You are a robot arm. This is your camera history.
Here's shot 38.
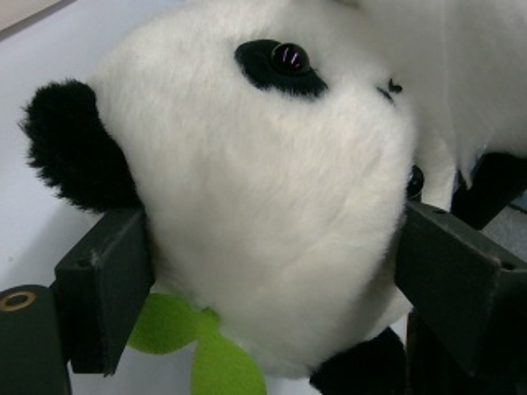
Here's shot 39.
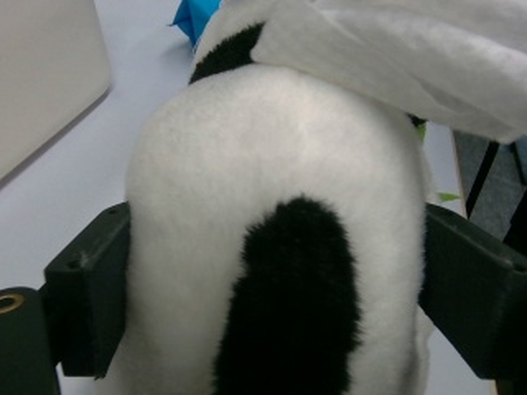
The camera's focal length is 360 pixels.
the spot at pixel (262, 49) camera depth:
8 centimeters.
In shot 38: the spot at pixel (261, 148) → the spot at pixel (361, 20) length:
5 centimeters.
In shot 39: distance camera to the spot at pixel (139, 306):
8 centimeters.
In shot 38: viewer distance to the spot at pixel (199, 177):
8 centimeters.
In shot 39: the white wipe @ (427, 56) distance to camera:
8 centimeters.
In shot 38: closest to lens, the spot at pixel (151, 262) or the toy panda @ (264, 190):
The toy panda @ (264, 190).
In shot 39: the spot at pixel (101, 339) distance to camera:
7 centimeters.
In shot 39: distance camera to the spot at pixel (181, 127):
8 centimeters.
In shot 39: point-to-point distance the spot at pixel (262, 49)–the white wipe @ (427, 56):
4 centimeters.
